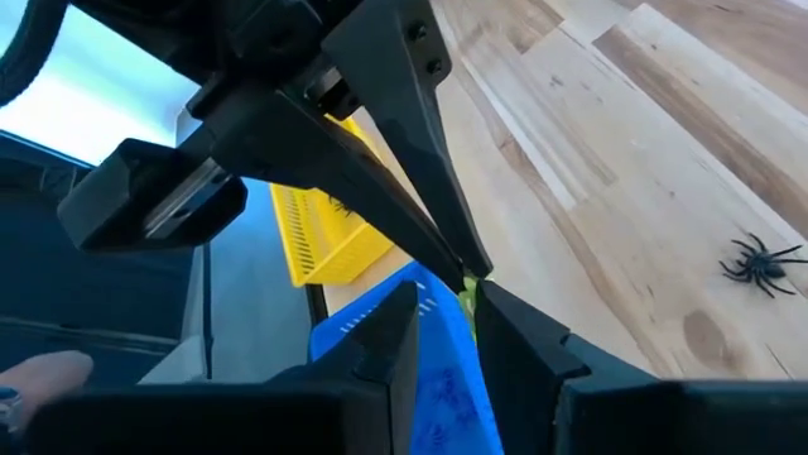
Suppose the picture were reflected as in a mirror. Where would the gripper sit relative to the small black plastic spider at (761, 269), right or left?
Answer: Right.
Pushed sideways the short way to the frame's border, which border does the small black plastic spider at (761, 269) hit, left or right?
Answer: Right.
